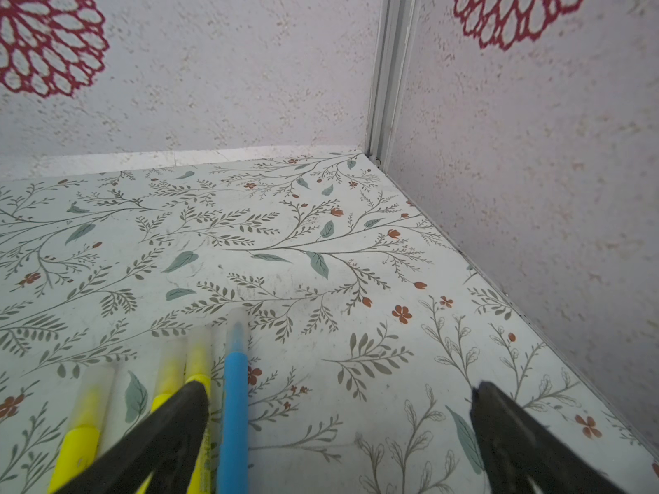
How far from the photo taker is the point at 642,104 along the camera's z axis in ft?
0.62

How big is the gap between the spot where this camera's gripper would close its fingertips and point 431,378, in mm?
129

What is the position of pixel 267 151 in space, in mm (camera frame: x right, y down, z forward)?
(-106, -154, 479)

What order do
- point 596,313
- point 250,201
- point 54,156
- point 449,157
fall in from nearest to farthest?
point 596,313 < point 250,201 < point 449,157 < point 54,156

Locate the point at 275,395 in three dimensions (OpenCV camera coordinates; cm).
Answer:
(-3.5, 9.1, 18.5)

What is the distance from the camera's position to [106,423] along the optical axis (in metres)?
0.17

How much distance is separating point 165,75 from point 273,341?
1.252 ft

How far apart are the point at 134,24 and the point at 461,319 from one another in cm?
48.9

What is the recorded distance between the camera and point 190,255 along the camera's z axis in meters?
0.28

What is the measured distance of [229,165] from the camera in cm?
42.2

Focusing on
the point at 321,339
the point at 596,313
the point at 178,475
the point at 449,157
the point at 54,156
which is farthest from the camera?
the point at 54,156

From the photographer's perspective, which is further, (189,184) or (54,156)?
(54,156)

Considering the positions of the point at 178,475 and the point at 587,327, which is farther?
the point at 587,327

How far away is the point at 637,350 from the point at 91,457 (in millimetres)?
381

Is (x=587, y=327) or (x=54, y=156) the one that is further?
(x=54, y=156)

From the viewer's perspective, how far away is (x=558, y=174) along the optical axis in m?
0.25

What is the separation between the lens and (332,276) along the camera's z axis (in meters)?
0.27

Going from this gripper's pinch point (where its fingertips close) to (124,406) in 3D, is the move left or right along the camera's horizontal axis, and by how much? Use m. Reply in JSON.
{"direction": "left", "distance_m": 0.131}

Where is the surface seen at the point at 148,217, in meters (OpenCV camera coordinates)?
(-0.203, -0.032, 0.318)

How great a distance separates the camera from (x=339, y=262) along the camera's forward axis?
0.915ft

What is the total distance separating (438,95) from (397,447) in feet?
1.28

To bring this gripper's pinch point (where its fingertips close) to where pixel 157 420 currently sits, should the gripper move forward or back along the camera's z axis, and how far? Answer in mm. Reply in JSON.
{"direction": "back", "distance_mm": 19}

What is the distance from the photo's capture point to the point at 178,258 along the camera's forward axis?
10.74 inches

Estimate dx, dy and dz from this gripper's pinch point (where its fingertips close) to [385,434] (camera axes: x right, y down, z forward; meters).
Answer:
(0.031, 0.059, 0.076)

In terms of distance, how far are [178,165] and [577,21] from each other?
471mm

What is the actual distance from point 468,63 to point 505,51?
0.05 m

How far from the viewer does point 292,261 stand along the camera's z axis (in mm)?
277
